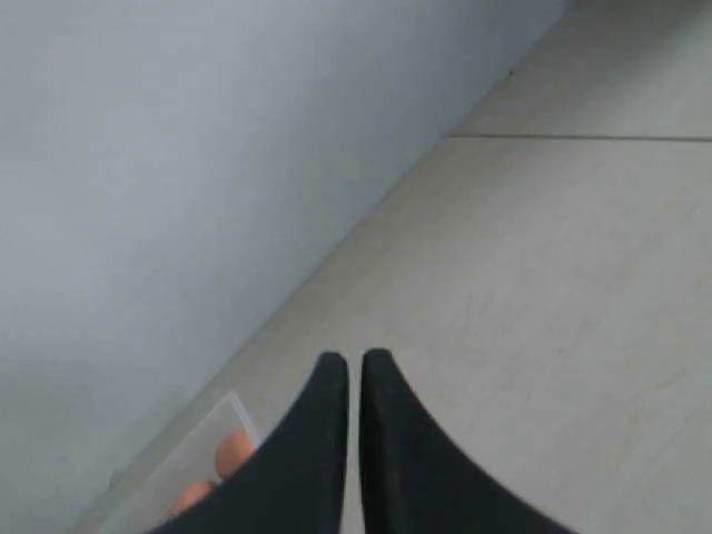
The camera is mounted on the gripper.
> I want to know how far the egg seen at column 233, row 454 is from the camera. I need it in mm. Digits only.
460
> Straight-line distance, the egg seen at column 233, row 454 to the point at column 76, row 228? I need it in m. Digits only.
0.31
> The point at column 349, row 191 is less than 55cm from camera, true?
no
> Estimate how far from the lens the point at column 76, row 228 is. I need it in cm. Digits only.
59
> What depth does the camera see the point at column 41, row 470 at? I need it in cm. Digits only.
63
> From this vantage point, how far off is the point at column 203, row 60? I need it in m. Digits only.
0.61
